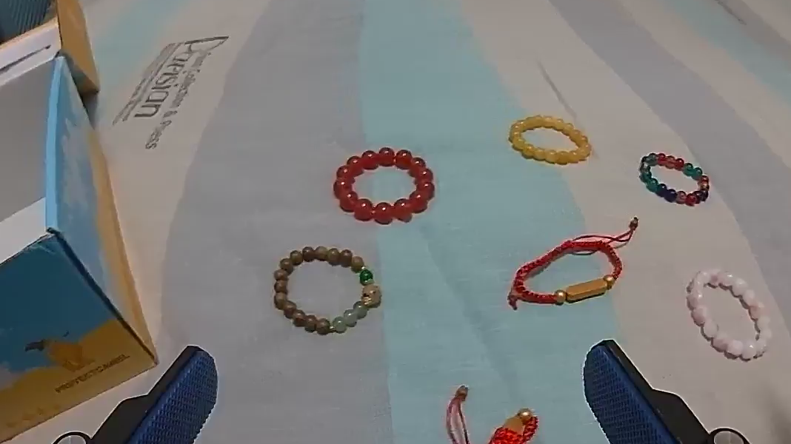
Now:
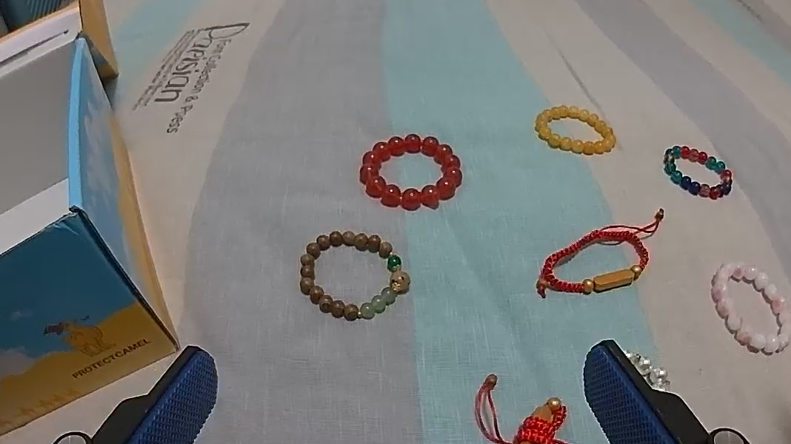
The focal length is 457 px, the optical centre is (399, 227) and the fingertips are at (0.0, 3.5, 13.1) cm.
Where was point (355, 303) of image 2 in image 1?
[327, 317]
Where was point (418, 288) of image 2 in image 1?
[389, 301]
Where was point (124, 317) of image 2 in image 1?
[103, 333]
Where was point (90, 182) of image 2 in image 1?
[67, 201]
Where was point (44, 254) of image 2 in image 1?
[24, 274]
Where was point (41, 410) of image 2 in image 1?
[26, 423]
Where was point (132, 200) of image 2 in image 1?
[112, 215]
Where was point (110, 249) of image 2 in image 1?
[87, 269]
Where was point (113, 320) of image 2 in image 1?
[93, 336]
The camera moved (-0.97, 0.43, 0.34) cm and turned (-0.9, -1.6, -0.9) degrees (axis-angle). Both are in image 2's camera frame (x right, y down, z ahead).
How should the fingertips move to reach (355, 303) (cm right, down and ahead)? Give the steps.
Match in image 1: (327, 317)
Lens distortion: too large to triangulate
Depth ≈ 25.9 cm
Right of the camera = (x − centre x) × depth ÷ focal length = (355 − 399) × 25.9 ÷ 457 = -2.5 cm
Down from the camera = (y − centre y) × depth ÷ focal length = (303 − 227) × 25.9 ÷ 457 = 4.3 cm
Offset = (right, down, depth) − fingertips = (-2.5, 4.3, 25.9) − (0.0, 3.5, 13.1) = (-2.5, 0.8, 12.8) cm
Would closing now pinch that exact spot? no
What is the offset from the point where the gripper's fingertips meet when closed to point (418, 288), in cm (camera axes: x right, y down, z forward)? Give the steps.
Match in image 1: (389, 301)
Lens distortion: small
Corrected for the turn = (389, 301) rotated by (0.9, 1.6, 0.9) degrees = (401, 294)
Disparity in x = 401 − 418 = -17 px
Pixels from centre = 401 − 399 = 2 px
Depth = (focal length × move right − pixels from centre × move ahead) ÷ disparity = (457 × (-0.97) − 2 × 0.34) ÷ (-17) = (-443.29 − 0.68) ÷ (-17) = -443.97 ÷ (-17) = 26.1 cm
Right of the camera = (x − centre x) × depth ÷ focal length = (418 − 399) × 26.1 ÷ 457 = 1.1 cm
Down from the camera = (y − centre y) × depth ÷ focal length = (288 − 227) × 26.1 ÷ 457 = 3.5 cm
Offset = (right, down, depth) − fingertips = (1.1, 3.5, 26.1) − (0.0, 3.5, 13.1) = (1.1, 0.0, 13.0) cm
Would closing now pinch that exact spot? no
